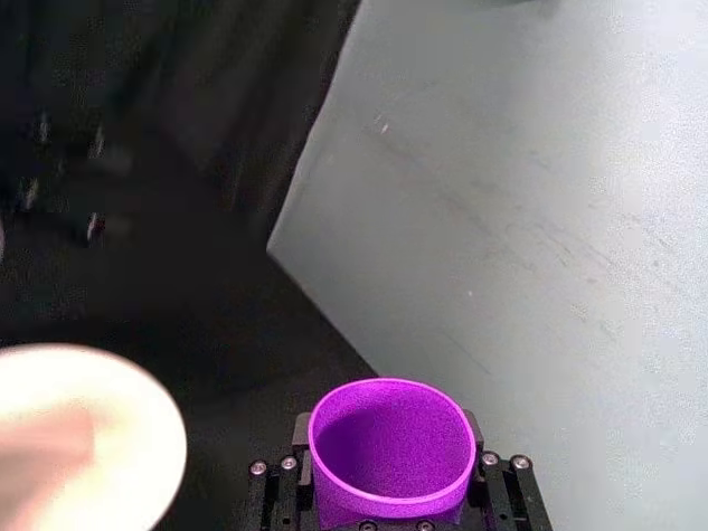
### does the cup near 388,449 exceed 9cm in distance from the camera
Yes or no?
Yes.

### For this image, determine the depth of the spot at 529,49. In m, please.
0.664m.

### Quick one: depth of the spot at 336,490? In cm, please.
12.2cm.

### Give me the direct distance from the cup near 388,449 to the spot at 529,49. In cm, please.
68.8cm.

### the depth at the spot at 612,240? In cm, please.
61.2cm.

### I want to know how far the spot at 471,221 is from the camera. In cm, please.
74.0cm.

